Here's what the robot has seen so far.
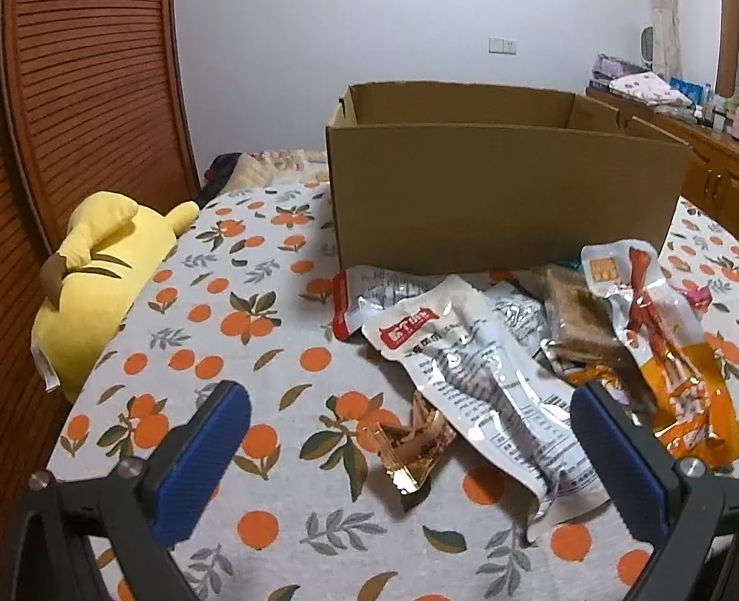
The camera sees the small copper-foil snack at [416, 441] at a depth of 0.163 meters.
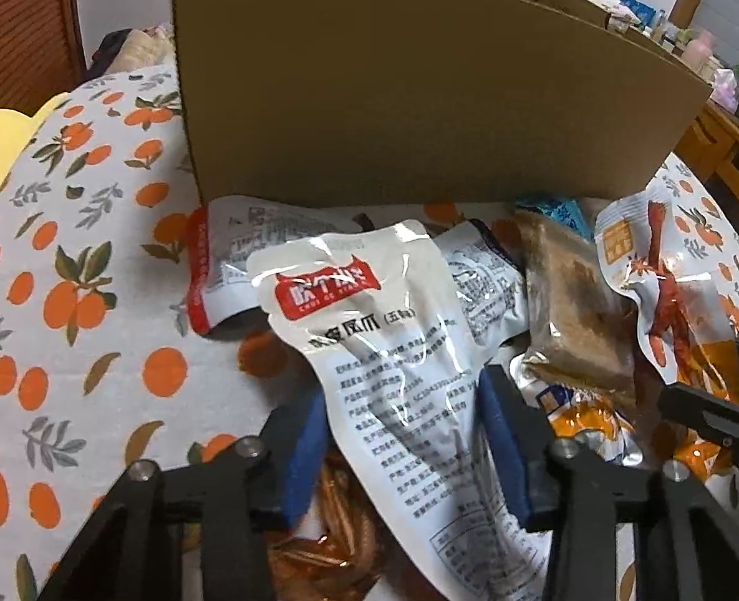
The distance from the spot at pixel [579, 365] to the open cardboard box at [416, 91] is 0.131 meters.
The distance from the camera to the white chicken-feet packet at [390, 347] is 0.124 meters.
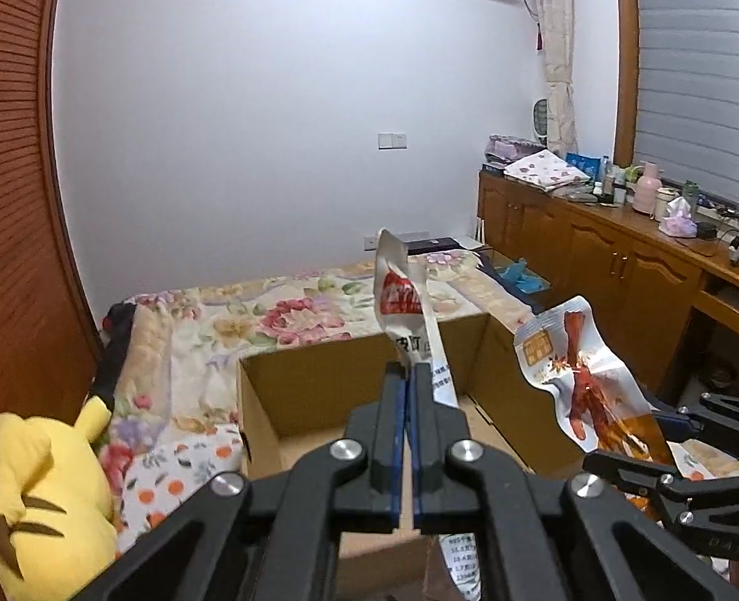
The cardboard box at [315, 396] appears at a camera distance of 0.438 meters.
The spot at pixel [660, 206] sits 1.292 meters from the camera.
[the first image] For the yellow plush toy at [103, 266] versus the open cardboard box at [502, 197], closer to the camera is the open cardboard box.
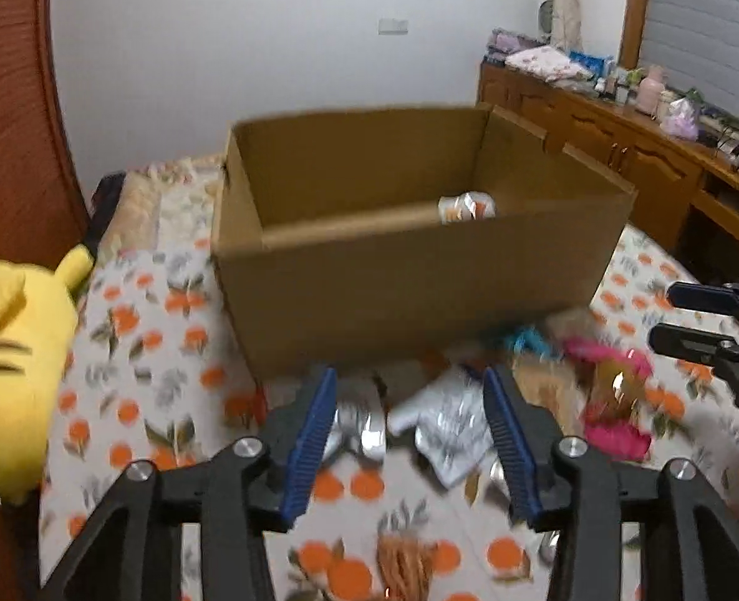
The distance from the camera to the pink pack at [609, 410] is 0.214 meters.
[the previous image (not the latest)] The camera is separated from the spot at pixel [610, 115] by 1.593 meters.
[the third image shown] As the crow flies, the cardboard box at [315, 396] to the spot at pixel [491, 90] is 2.287 meters.
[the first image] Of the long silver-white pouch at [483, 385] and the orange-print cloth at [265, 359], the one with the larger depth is the orange-print cloth.
